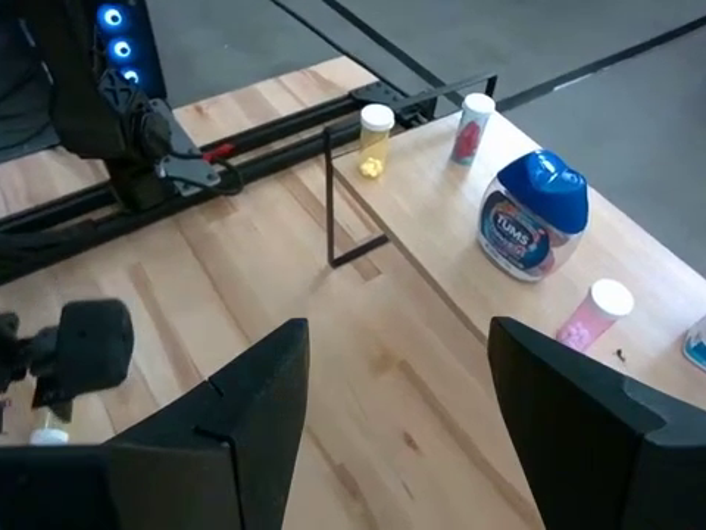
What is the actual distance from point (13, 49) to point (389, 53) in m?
1.594

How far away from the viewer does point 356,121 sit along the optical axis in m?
0.668

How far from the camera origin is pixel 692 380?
0.329 meters

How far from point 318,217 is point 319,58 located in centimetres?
196.7

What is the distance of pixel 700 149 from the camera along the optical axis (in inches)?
81.27

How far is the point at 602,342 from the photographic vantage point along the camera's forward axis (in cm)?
34.4

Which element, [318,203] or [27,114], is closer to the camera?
[318,203]

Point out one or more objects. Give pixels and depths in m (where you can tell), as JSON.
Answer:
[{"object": "yellow bottle", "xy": [378, 136], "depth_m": 0.392}, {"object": "blue bottle", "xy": [534, 217], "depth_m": 0.321}, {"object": "shelf", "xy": [487, 318]}]

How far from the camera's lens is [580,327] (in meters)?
0.319

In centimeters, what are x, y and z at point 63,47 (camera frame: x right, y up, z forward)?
(-23.8, 17.9, 39.8)

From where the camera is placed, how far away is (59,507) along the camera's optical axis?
35 millimetres

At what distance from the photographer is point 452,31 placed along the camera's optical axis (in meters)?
2.548

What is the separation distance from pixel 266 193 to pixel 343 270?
5.92 inches

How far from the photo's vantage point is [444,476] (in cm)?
42.0

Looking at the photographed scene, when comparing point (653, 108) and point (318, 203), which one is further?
point (653, 108)

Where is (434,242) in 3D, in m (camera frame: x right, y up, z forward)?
(0.067, 0.019, 0.390)

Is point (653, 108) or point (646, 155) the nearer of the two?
point (646, 155)

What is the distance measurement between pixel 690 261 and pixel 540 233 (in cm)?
172.0
